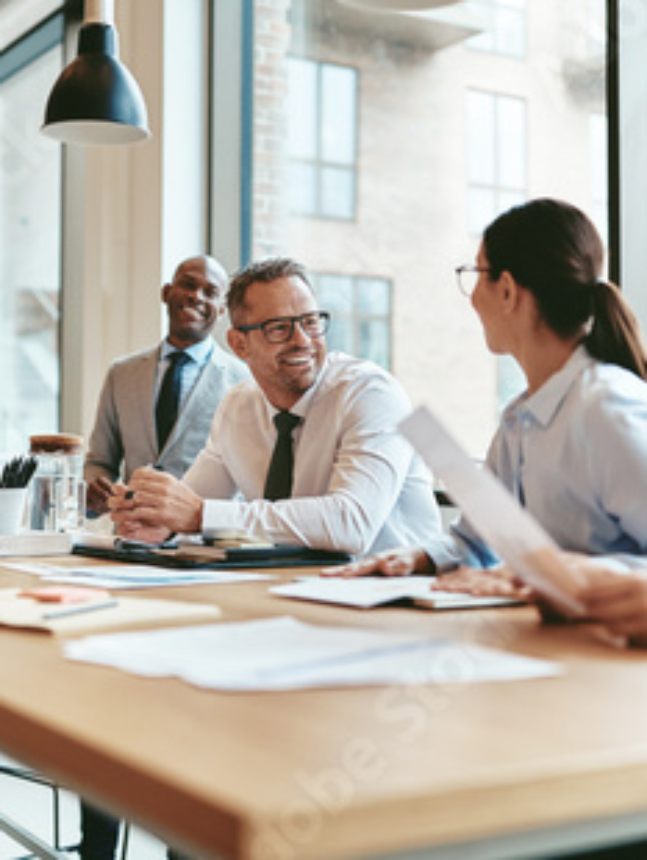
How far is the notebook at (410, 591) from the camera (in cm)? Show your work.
Edges: (281, 597), (502, 597)
Physical span ≈ 30.3 cm
Apparent span = 502 - 281 = 221 px
Focal length ≈ 1200 px
Depth = focal length * physical span / apparent span = 1200 * 30.3 / 221 = 164.5 cm
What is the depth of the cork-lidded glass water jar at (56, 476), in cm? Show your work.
Edges: (58, 433), (57, 532)
Physical span ≈ 24.9 cm
Apparent span = sqrt((58 - 57)^2 + (532 - 433)^2) = 99 px
Depth = focal length * physical span / apparent span = 1200 * 24.9 / 99 = 301.8 cm
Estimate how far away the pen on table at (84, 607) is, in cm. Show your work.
Edges: (41, 616), (118, 600)
Physical span ≈ 9.6 cm
Apparent span = sqrt((118 - 41)^2 + (616 - 600)^2) = 79 px
Depth = focal length * physical span / apparent span = 1200 * 9.6 / 79 = 145.8 cm
